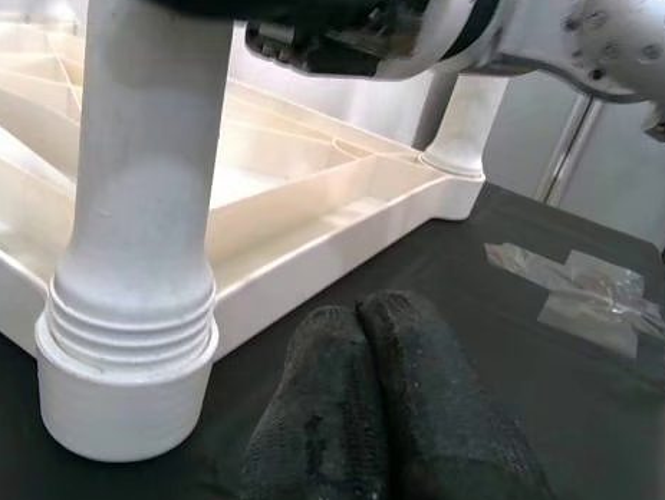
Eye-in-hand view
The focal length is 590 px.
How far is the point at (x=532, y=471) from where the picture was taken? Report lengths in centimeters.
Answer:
Roughly 6.1 centimeters.
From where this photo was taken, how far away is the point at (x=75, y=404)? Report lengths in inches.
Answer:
6.6 inches.
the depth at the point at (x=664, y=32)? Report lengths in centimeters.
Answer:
I'd estimate 19.1 centimeters.
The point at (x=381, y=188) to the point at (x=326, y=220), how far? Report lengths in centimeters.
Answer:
Estimated: 7.3 centimeters.
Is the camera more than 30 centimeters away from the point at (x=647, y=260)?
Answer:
Yes
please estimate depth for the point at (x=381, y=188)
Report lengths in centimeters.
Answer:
44.9 centimeters, roughly.
